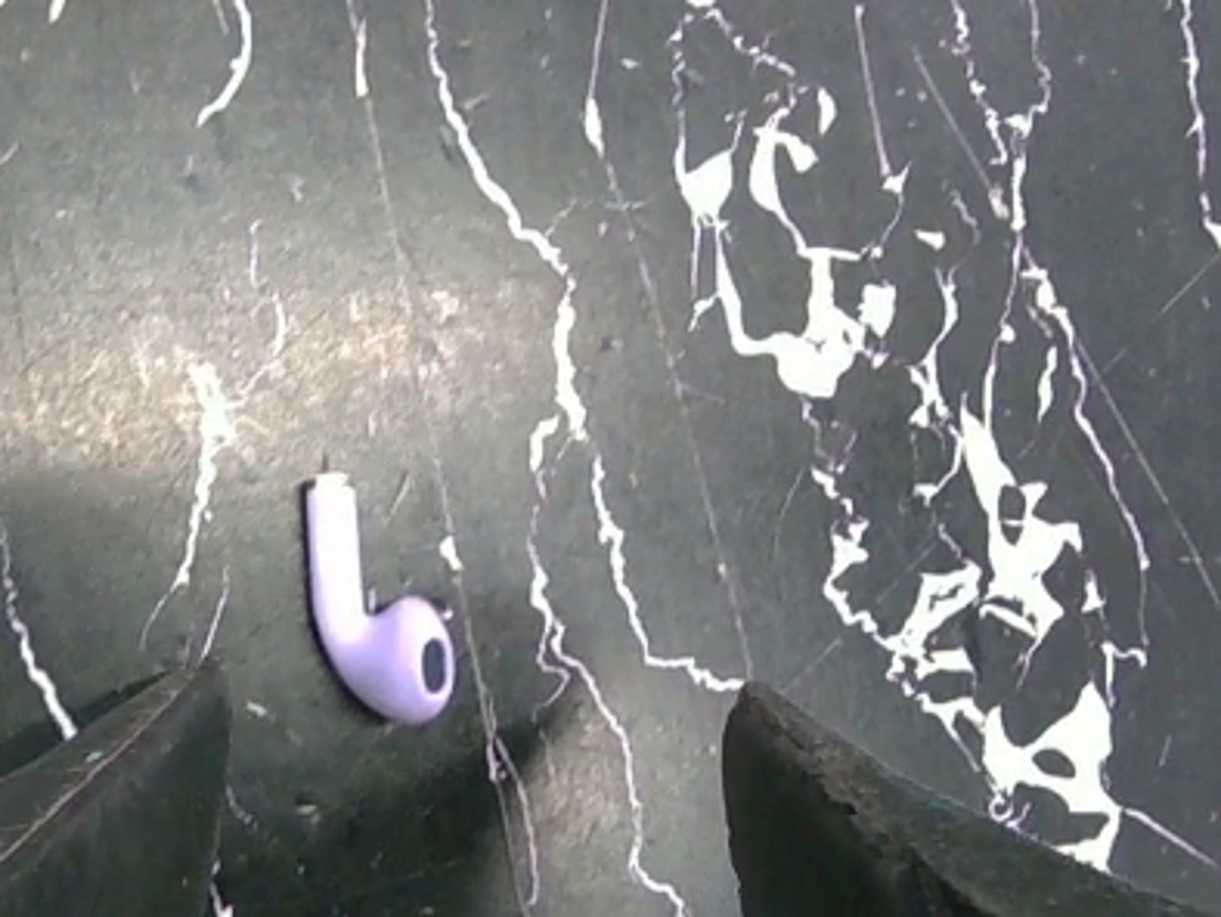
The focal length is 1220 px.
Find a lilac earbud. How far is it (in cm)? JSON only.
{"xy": [392, 655], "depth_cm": 14.8}
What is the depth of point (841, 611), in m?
0.185
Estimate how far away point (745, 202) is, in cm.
17.8
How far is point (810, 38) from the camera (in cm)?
18.1
